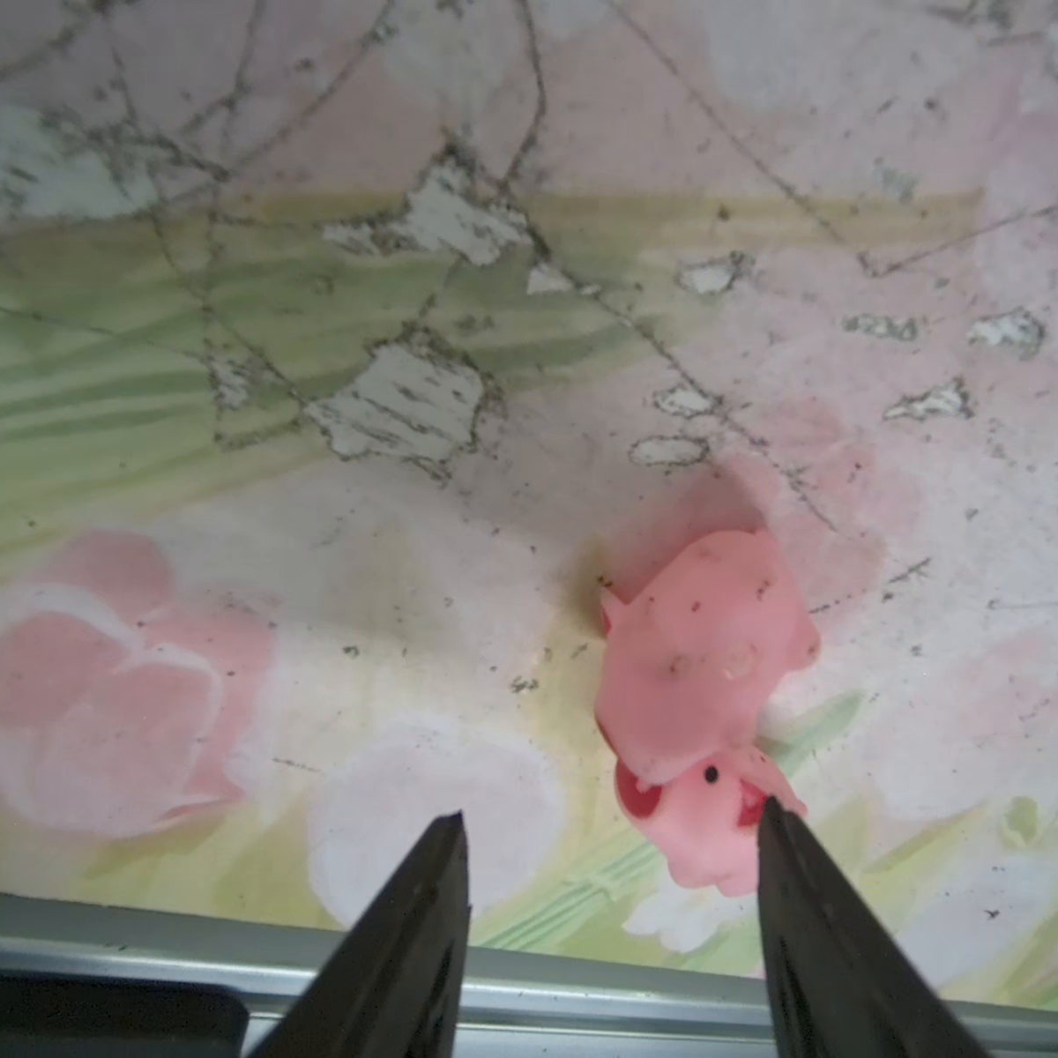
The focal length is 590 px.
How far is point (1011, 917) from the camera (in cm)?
21.6
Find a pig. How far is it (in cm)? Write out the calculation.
Pixel: (711, 633)
Endpoints: (658, 573), (741, 746)
Size in pixels = √((741 − 658)² + (746 − 573)²) = 192 px
Actual size ≈ 3.3 cm
Distance = focal length × actual size / size in pixels = 590 × 3.3 / 192 = 10.1 cm
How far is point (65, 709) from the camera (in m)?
0.11
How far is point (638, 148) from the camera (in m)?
0.09
